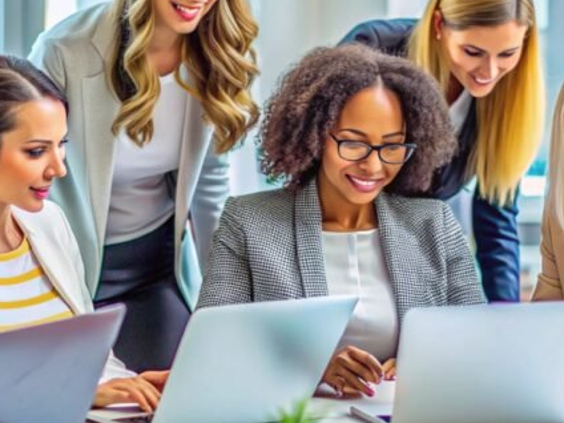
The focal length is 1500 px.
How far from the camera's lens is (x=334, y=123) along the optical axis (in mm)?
2743

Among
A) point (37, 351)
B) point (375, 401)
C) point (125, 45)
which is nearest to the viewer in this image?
point (37, 351)

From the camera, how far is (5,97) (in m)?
2.54

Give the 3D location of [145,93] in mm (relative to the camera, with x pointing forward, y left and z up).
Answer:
(2940, 268, 232)

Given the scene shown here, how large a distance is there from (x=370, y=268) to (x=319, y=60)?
16.2 inches

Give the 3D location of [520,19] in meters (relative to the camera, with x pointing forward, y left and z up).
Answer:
(3.17, -0.50, 0.40)

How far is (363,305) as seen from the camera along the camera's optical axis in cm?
269

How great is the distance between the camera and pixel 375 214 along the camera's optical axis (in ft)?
9.09

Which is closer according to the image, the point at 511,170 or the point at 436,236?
the point at 436,236

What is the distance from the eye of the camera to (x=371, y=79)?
2780 mm

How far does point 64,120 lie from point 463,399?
0.85 metres

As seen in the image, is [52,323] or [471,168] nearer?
[52,323]

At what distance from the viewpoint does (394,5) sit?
431cm

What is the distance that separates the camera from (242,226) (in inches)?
107

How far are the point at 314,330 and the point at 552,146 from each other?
0.77 m

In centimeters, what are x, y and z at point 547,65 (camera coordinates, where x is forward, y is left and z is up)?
(463, -81, 44)

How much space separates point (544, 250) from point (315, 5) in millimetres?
1833

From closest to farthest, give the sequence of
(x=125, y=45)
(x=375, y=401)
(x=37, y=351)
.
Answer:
(x=37, y=351) → (x=375, y=401) → (x=125, y=45)

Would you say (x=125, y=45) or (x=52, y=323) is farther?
(x=125, y=45)

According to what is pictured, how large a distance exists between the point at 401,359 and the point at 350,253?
1.93 ft

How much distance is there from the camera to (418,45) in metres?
3.28

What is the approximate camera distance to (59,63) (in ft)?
9.70

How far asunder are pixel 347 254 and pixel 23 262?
1.93 ft
